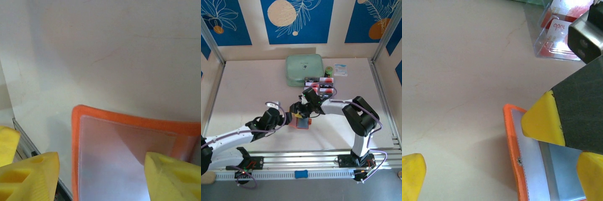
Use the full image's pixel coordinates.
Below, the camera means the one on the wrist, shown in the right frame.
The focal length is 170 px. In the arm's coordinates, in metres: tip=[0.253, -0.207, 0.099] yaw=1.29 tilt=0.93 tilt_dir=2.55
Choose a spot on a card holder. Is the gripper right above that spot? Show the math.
Card holder: at (511, 138)
Where the gripper would land: (470, 167)
Gap right in the image: about 0.021 m
Gap up in the image: about 0.020 m
Image right, in the arm's axes = (cos(yaw), sin(yaw)) = (cos(1.29), sin(1.29)) = (0.277, 0.961)
Image up, in the arm's axes = (-sin(yaw), cos(yaw)) = (-0.961, 0.277)
Move = gap right * image right + gap up * image up = 0.021 * (0.277, 0.961) + 0.020 * (-0.961, 0.277) = (-0.013, 0.026) m
New position = tip + move = (0.253, -0.207) + (-0.013, 0.026) = (0.240, -0.181) m
Length of the move = sqrt((-0.013)^2 + 0.026^2) = 0.029 m
Lined up (within 0.02 m)? 0.029 >= 0.02, so no
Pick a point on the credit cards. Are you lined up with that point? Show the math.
Credit cards: at (558, 25)
Where the gripper would land: (470, 167)
Gap right in the image: about 0.103 m
Gap up in the image: about 0.182 m
Image right, in the arm's axes = (cos(yaw), sin(yaw)) = (cos(1.29), sin(1.29)) = (0.277, 0.961)
Image up, in the arm's axes = (-sin(yaw), cos(yaw)) = (-0.961, 0.277)
Move = gap right * image right + gap up * image up = 0.103 * (0.277, 0.961) + 0.182 * (-0.961, 0.277) = (-0.146, 0.149) m
New position = tip + move = (0.253, -0.207) + (-0.146, 0.149) = (0.107, -0.058) m
Length of the move = sqrt((-0.146)^2 + 0.149^2) = 0.209 m
Lined up (within 0.02 m)? 0.209 >= 0.02, so no
